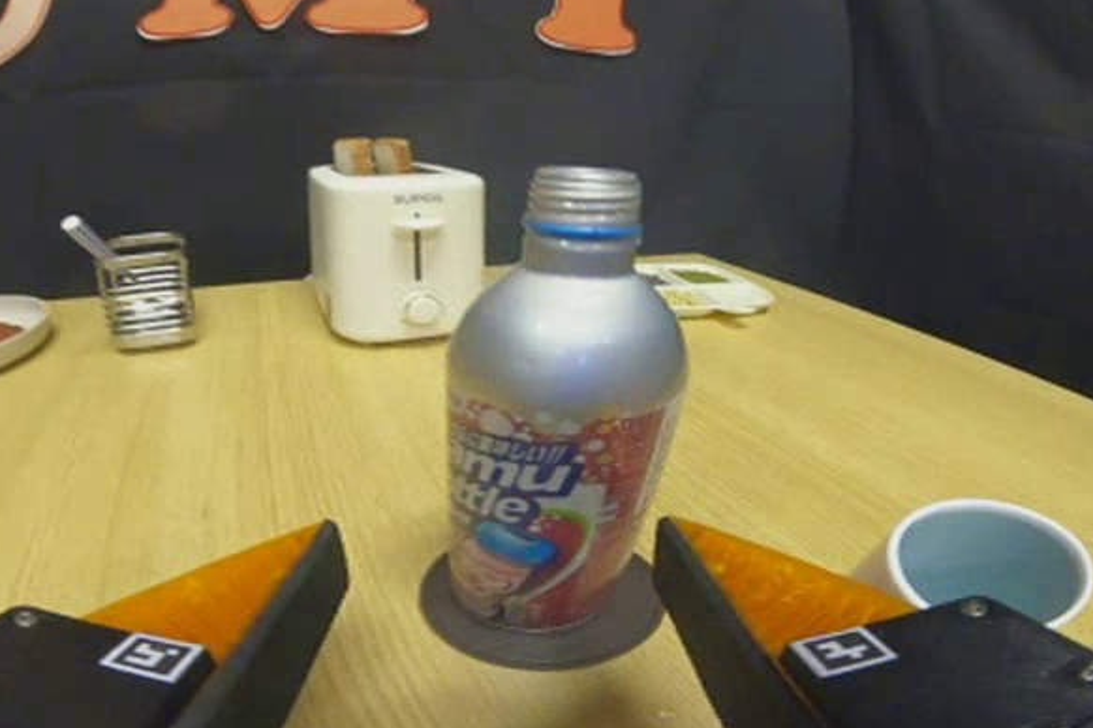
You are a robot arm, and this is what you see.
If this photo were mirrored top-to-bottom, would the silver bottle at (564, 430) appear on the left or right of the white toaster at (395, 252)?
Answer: Right
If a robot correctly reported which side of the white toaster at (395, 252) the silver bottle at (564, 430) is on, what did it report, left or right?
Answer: Right
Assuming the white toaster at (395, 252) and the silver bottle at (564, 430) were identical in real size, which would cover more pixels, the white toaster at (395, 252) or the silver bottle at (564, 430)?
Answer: The silver bottle
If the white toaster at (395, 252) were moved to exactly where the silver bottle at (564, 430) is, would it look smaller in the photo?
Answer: No
